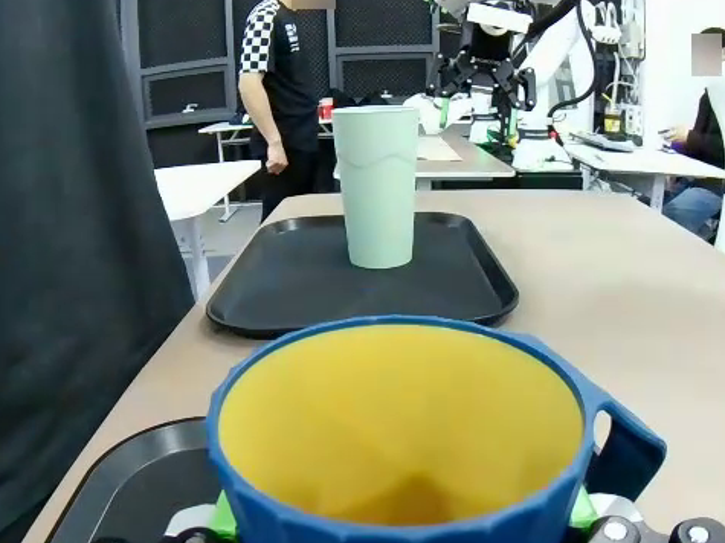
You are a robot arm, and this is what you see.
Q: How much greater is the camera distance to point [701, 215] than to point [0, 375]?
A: 149.1 centimeters.
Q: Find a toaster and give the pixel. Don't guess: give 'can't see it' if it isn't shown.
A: can't see it
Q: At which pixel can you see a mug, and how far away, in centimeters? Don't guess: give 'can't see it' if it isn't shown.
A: [402, 478], 14.4 centimeters
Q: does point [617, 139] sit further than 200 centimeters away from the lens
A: Yes.
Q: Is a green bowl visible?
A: No.
